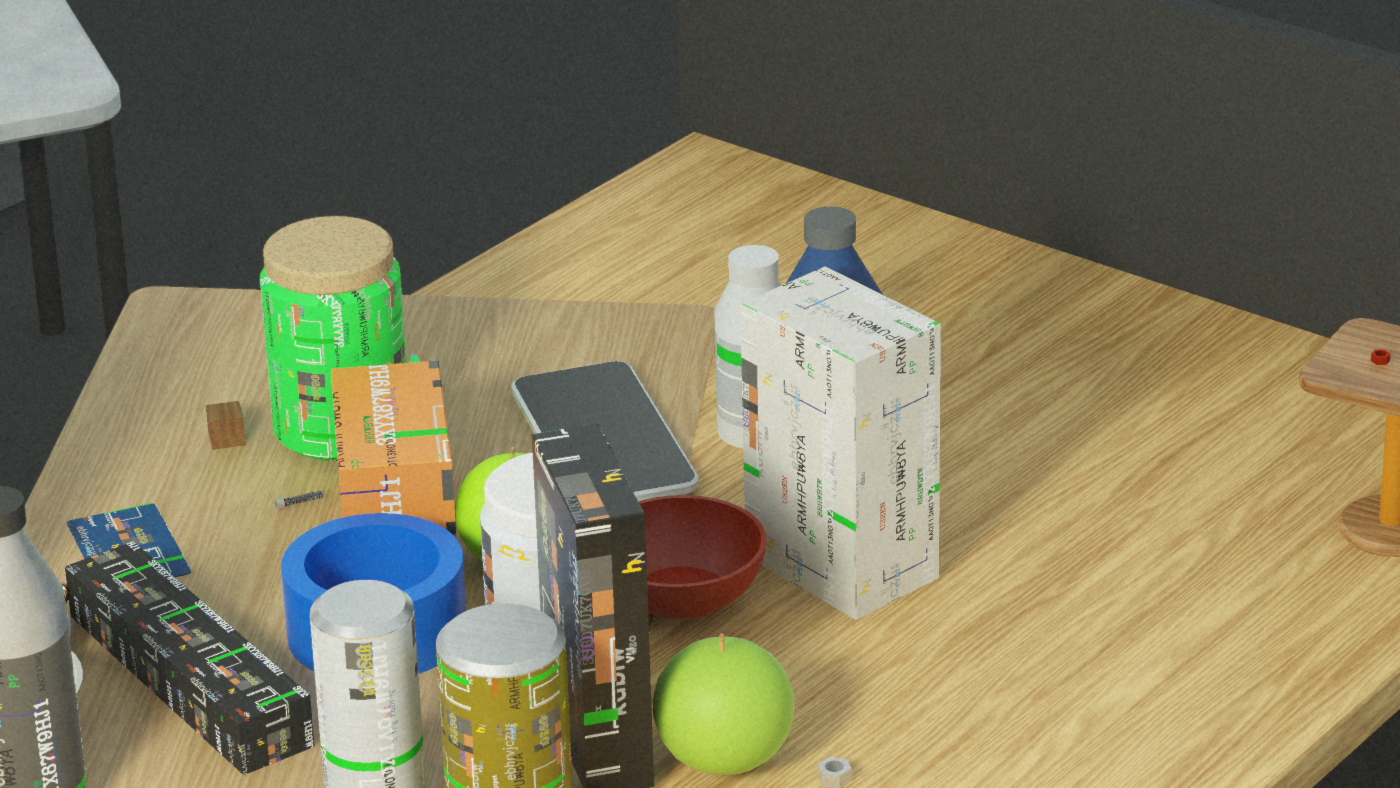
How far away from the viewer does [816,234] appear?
2.32 meters

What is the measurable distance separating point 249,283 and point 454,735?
8.705ft

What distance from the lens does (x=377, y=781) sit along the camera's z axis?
2093mm

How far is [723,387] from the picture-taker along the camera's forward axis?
2.45 metres

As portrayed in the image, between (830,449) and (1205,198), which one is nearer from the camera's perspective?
(830,449)

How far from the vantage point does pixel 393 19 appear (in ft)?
17.41

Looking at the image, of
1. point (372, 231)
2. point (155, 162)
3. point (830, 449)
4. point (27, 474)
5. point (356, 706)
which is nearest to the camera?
point (356, 706)

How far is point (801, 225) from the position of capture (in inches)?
107.06

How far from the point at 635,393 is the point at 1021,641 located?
35.1 centimetres

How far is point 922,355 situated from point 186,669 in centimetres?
43.9

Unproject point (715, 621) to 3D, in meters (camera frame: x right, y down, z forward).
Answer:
(0.009, 0.129, 2.296)

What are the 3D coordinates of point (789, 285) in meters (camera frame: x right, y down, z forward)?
(0.051, -0.061, 2.289)

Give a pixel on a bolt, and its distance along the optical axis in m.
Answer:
(297, 499), 2.412 m

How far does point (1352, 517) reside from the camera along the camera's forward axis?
2.36 m

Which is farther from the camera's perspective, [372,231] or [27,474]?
[27,474]

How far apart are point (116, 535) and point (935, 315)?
21.91 inches

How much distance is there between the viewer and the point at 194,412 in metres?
2.52

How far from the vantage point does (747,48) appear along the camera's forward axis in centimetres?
278.3
